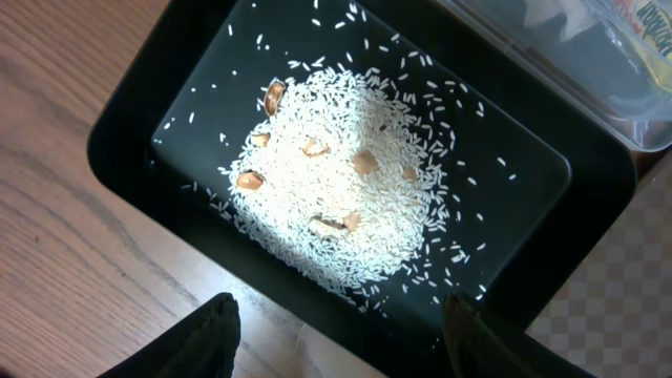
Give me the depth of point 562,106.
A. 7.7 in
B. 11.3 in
A
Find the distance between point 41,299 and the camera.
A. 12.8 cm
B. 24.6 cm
B
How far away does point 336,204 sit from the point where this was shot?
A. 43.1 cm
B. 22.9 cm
B
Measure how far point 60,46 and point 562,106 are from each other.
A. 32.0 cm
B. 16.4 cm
A
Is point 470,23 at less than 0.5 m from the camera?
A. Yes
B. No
A
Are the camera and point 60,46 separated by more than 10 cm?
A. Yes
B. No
A
